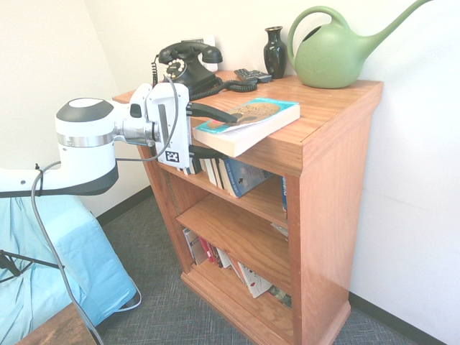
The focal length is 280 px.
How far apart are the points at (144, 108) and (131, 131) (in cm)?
5.9
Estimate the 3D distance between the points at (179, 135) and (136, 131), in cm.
8.5
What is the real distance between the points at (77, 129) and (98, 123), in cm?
3.4
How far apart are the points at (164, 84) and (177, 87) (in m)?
0.031
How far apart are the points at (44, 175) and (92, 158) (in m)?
0.090
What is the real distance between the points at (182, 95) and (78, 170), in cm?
23.3
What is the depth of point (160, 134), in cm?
59.2
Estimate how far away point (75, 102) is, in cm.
51.1
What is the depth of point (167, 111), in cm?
54.7
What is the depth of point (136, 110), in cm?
54.0
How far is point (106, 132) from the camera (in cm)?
51.5
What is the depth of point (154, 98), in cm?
52.6
